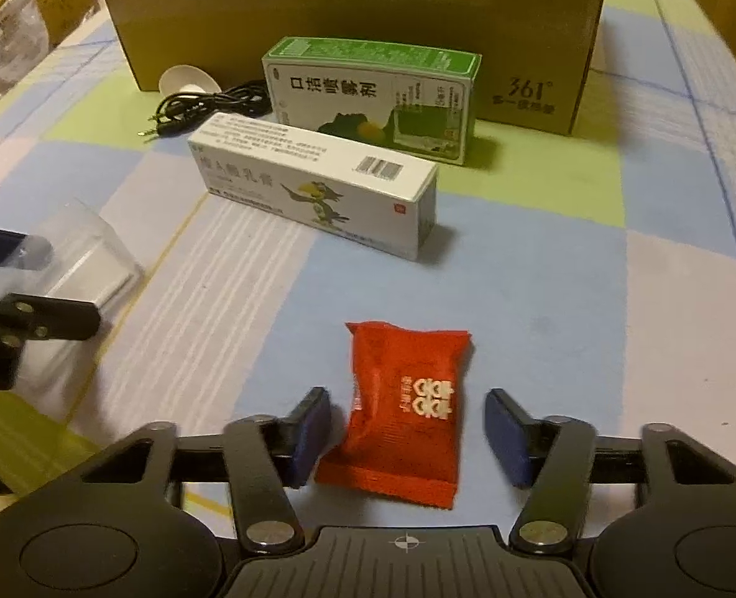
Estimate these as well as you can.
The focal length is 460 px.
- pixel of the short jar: no short jar visible
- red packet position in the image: (x=401, y=411)
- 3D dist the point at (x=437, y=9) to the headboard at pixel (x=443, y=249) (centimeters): not found
